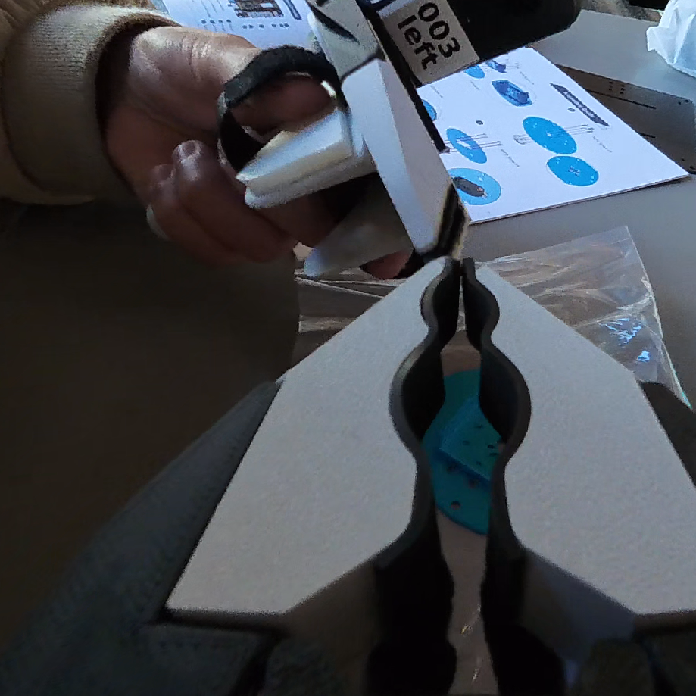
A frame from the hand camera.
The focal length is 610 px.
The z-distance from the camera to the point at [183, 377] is 27cm.
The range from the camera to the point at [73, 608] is 7cm.
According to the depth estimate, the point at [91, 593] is 7cm from the camera.
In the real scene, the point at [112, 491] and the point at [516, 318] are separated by 17cm, point to point.
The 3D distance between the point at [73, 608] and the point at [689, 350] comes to 29cm.
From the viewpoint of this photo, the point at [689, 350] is 28cm away.
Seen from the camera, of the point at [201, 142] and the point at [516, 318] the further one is the point at [201, 142].
